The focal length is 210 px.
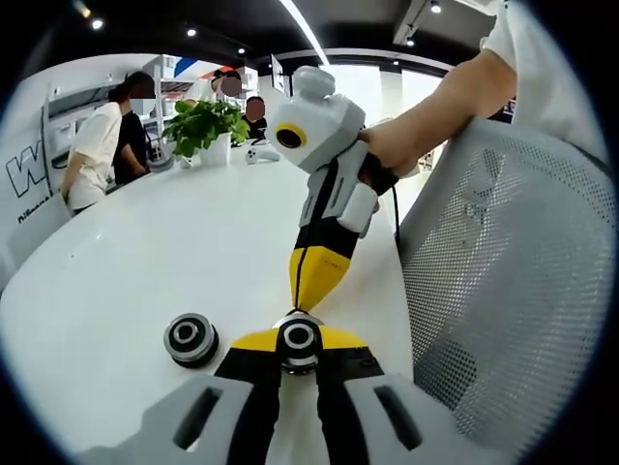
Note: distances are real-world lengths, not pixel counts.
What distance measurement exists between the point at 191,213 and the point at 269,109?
17.927 feet

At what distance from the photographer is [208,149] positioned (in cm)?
67.7

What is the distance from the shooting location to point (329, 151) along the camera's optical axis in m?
0.164

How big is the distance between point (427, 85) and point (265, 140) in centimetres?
530.6

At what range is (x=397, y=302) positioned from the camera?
163 millimetres

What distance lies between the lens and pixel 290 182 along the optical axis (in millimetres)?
462

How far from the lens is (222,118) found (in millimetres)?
612

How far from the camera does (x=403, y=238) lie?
254 mm

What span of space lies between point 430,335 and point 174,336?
8.26 inches

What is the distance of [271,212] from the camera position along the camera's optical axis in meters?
0.324

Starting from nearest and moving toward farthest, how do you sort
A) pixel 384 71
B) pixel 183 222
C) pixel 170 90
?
pixel 183 222, pixel 170 90, pixel 384 71

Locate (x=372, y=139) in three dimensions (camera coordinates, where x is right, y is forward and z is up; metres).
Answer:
(0.060, 0.165, 0.090)

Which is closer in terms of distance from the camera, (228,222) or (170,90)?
(228,222)

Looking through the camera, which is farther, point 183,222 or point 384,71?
point 384,71

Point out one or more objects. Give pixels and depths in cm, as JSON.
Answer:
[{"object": "wheel", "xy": [298, 339], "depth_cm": 11.2}]

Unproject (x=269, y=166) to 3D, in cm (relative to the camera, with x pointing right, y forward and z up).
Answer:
(-12.3, 63.8, 23.4)

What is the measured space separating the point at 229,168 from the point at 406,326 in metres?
0.711

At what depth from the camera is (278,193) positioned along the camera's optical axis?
0.401 m
